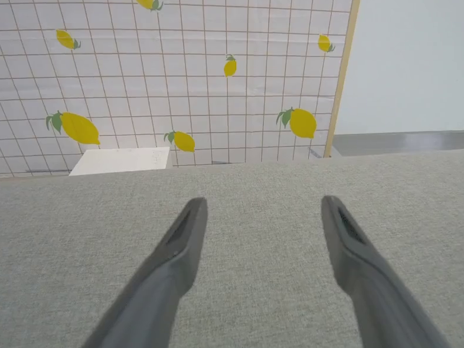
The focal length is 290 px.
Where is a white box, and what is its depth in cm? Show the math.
Location: (121, 160)
Edges: (77, 162), (169, 156)
Size in pixels = √((169 - 77)² + (162 - 156)²) = 92 px
Actual size ≈ 23.0 cm
Depth = focal length · actual size / size in pixels = 290 · 23.0 / 92 = 72.5 cm
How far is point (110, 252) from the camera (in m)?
0.201
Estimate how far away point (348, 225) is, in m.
0.101
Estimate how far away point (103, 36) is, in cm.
63.1
